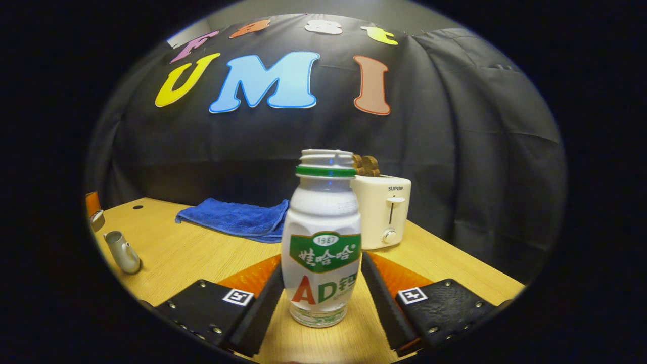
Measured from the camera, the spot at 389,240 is 0.287 m away.
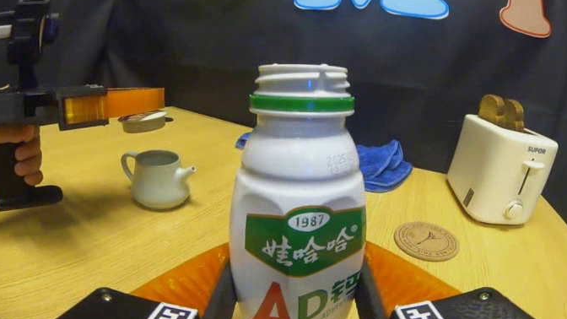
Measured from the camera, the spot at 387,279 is 0.104 m away.
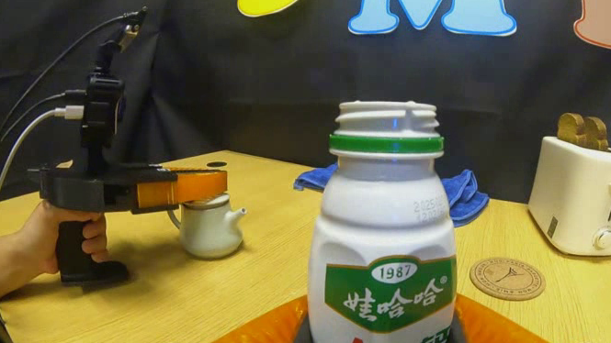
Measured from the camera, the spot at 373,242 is 0.085 m away.
